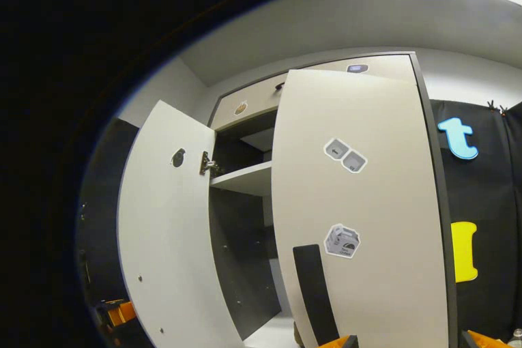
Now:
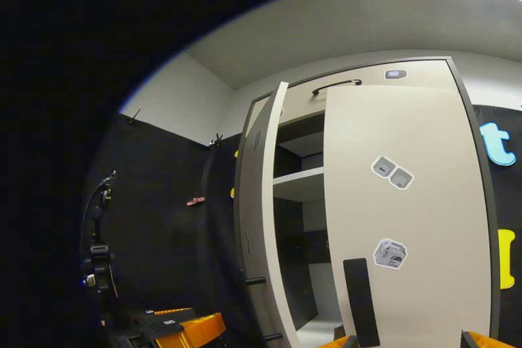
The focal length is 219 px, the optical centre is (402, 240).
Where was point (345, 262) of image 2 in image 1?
[295, 249]
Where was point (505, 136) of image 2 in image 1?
[468, 131]
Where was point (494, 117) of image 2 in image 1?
[458, 113]
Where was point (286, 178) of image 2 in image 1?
[245, 171]
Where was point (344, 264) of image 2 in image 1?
[293, 252]
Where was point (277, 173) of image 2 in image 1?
[238, 167]
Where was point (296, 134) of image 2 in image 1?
[258, 128]
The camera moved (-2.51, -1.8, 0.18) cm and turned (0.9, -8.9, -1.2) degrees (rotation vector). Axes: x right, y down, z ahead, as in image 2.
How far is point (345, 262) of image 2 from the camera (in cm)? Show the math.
Match in image 1: (295, 249)
Lens distortion: too large to triangulate
Depth ≈ 31.4 cm
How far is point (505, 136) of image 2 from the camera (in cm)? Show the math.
Match in image 1: (468, 131)
Lens distortion: too large to triangulate
Depth ≈ 98.2 cm
